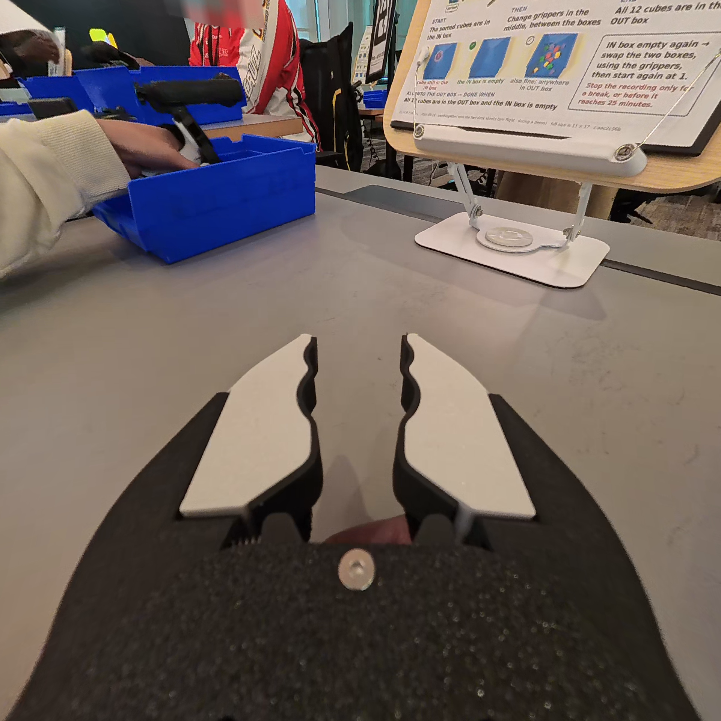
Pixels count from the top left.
does the white stand at (510,250) exceed 20 inches in distance from the camera
Answer yes or no. no
does point (239,317) exceed 5 inches in distance from the camera
Answer yes or no. yes
does point (653,206) exceed 200 inches in distance from the camera
Answer yes or no. no
does the blue box at (218,202) exceed 39 inches in distance from the camera
Answer yes or no. no
does the instruction sheet at (546,66) exceed 7.1 inches in distance from the camera
Answer yes or no. yes
does point (401,464) exceed 1.7 inches in distance from the camera
Answer yes or no. yes
From the camera's point of view, which is nearer: the grey table at (390,312) or point (240,155)? grey table at (390,312)
